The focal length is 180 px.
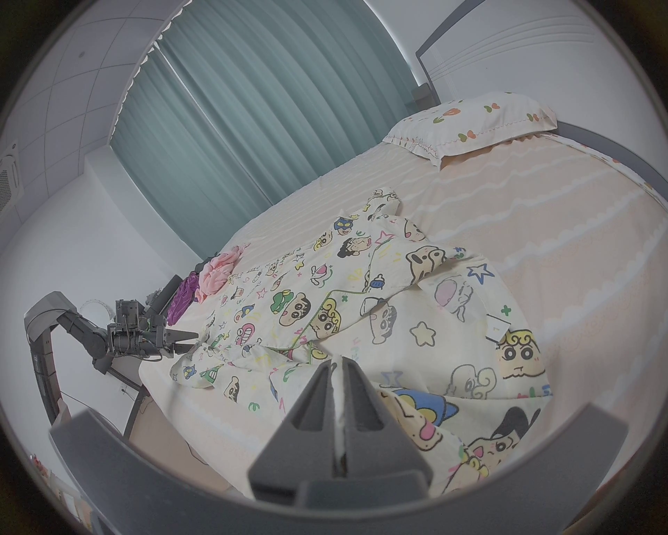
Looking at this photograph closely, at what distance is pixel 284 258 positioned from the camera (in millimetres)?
404

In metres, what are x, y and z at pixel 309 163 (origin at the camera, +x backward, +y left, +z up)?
(-1.426, 0.213, 0.906)

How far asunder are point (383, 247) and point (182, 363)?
0.46 metres

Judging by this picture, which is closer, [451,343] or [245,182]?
[451,343]

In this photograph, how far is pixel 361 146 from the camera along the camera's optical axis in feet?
4.25

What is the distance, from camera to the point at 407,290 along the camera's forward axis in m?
0.17

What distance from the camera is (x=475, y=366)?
0.312ft

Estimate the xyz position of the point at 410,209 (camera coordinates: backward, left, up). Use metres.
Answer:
(-0.292, -0.132, 0.102)

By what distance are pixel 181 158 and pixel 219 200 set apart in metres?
0.66

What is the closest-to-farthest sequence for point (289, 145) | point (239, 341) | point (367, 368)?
1. point (367, 368)
2. point (239, 341)
3. point (289, 145)

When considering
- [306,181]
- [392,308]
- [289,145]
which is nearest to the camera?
[392,308]

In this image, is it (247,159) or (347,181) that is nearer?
(347,181)

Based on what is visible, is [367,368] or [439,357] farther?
[367,368]

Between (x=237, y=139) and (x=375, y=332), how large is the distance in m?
1.91

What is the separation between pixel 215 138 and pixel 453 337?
2114 millimetres

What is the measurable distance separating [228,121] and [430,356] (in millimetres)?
2021

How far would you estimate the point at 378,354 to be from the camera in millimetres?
148

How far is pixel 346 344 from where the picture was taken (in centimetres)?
18.0

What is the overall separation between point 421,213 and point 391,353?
8.45 inches

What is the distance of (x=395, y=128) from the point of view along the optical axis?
2.308ft

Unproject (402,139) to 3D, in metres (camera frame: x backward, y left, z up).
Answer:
(-0.639, -0.291, 0.545)

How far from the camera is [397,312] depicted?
15.8 cm

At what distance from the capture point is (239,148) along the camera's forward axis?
4.472ft
